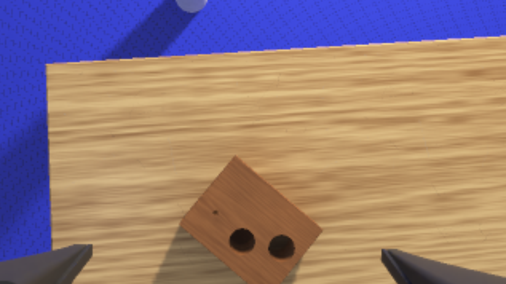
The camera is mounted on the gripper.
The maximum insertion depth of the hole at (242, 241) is 0.039 meters.
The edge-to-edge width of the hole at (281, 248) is 0.023 meters.
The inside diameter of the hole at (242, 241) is 0.023 meters.
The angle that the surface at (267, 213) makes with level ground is 0°.
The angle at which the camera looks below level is 87°.
